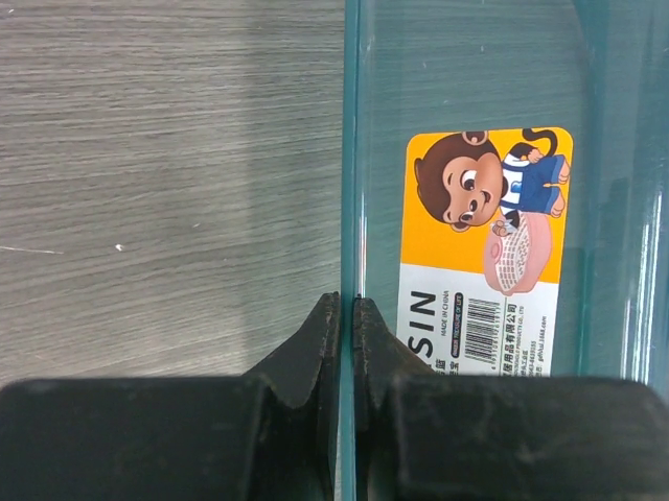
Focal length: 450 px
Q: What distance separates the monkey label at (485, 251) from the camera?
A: 4.2 inches
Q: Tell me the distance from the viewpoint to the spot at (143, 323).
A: 8.7 inches
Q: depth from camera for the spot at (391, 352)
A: 3.8 inches
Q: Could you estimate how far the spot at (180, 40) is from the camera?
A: 8.5 inches
